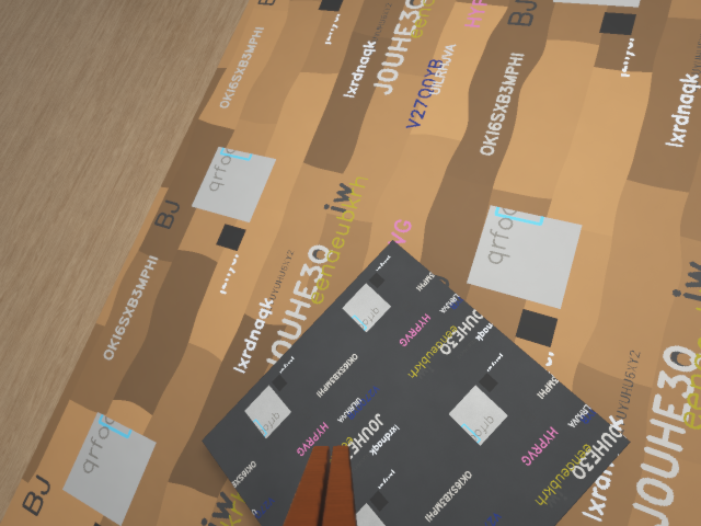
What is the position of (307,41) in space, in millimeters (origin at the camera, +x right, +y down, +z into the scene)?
(-50, -254, 504)

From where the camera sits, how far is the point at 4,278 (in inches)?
52.57

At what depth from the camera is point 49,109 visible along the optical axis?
1.512 m

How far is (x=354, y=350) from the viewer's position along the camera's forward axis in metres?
0.353

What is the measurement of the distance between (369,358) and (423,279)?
3.01 inches

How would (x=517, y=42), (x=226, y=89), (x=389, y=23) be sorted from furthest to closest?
(x=226, y=89), (x=389, y=23), (x=517, y=42)

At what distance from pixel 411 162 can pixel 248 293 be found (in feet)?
0.666

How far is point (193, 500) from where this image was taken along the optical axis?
38.4 centimetres

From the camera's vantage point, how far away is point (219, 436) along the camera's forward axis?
36.1cm

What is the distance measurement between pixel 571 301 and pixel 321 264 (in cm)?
21.7

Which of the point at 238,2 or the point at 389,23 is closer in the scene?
the point at 389,23

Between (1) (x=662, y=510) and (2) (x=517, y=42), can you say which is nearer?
(1) (x=662, y=510)

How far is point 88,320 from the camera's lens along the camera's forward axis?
121.2 cm

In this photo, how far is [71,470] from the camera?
16.60 inches

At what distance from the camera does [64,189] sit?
138.3cm

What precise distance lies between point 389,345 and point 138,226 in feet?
3.707

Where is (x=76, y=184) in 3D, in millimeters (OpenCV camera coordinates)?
(-858, -245, 1375)
